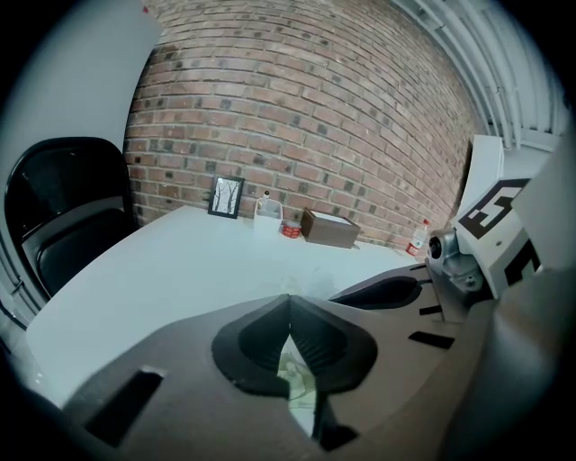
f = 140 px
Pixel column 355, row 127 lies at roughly 44.0 cm from the camera.
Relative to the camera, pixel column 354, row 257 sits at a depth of 46.6 cm.
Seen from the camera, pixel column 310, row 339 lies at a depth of 7.6 cm.
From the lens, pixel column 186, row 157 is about 40.5 cm away.
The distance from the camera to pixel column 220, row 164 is 44.0 cm.
